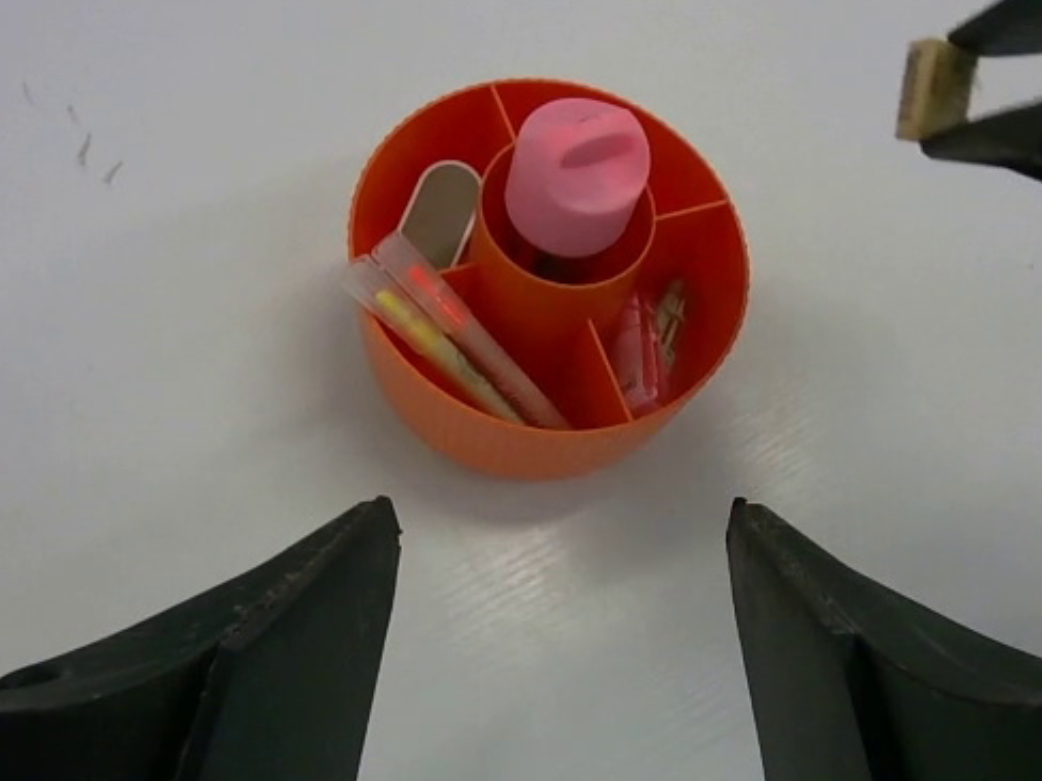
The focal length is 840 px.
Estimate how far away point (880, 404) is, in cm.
42.4
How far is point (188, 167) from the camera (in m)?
0.391
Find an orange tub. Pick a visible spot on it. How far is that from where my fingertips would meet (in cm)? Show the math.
Where the fingertips would meet: at (559, 521), depth ≈ 14.9 cm
Orange tub: at (682, 235), depth ≈ 34.2 cm
Forward = object depth - fingertip depth = 34.2 - 14.9 = 19.3 cm
Right of the fingertips ≈ 4.1 cm
Down from the fingertips ≈ -9.3 cm
Distance = √(forward² + right² + down²) = √(19.3² + 4.1² + (-9.3)²) = 21.8 cm
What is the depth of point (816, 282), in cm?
44.1
